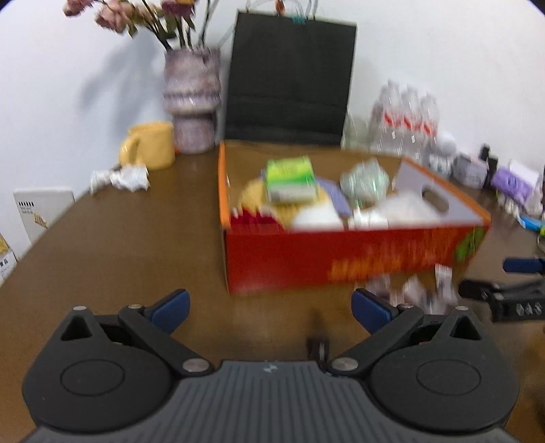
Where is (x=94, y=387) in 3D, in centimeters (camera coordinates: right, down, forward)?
(-4.2, 3.8, 4.0)

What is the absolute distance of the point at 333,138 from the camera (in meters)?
0.523

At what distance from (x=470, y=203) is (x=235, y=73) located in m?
0.481

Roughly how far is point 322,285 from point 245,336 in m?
0.086

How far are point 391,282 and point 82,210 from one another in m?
0.426

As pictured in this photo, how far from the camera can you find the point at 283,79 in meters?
0.459

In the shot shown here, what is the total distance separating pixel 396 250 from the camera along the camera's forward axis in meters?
0.220

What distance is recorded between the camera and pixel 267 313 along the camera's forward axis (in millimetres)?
205

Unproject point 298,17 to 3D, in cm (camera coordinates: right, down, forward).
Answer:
(5.7, -43.6, 39.1)

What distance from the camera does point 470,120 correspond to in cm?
57.8

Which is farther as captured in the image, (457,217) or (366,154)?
(366,154)

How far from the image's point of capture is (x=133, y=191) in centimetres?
36.8

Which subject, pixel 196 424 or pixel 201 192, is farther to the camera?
pixel 201 192

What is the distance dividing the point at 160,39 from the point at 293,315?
547mm

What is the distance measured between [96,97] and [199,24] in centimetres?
36.2

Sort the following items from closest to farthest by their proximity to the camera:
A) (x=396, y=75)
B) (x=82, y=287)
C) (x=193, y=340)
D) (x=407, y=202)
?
(x=193, y=340)
(x=82, y=287)
(x=407, y=202)
(x=396, y=75)

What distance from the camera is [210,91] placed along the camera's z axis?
0.476 m

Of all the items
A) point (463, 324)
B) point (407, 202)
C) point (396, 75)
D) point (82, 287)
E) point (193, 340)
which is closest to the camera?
point (463, 324)

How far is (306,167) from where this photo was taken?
0.270 metres

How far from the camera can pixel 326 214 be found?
0.824 feet

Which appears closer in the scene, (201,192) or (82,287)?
(82,287)

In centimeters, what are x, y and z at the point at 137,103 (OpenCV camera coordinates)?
(-36.3, -33.7, 56.3)

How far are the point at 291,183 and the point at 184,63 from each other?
390 mm
